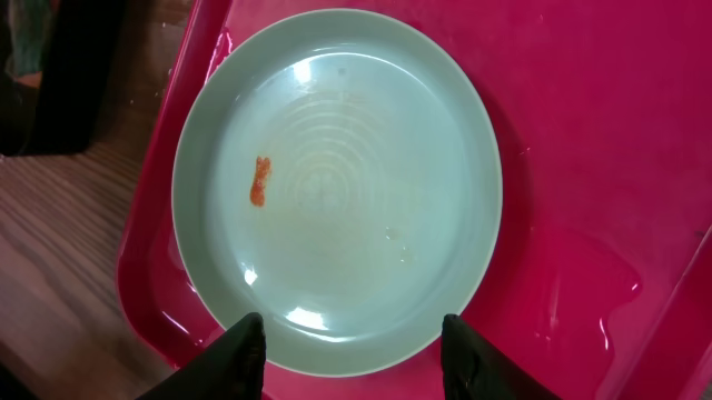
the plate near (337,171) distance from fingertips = 4 in.
